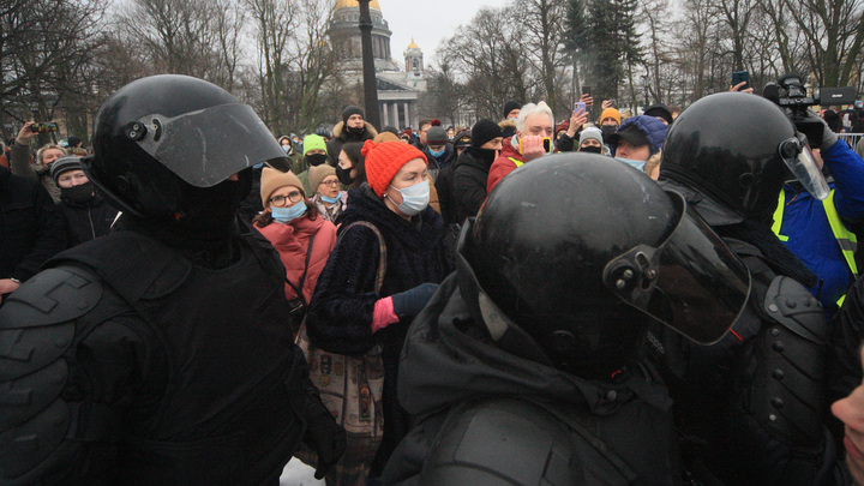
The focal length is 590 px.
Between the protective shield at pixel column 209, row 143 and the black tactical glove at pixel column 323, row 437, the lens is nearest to the protective shield.
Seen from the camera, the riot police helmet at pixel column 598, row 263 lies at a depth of 69.6 cm.
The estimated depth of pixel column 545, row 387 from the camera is 66.1 cm.
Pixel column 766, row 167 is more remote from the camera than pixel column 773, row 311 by 20.2 cm.
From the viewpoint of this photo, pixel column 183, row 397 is 87.5 cm away.
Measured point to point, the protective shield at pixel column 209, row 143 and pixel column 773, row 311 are 85.4 cm apart.
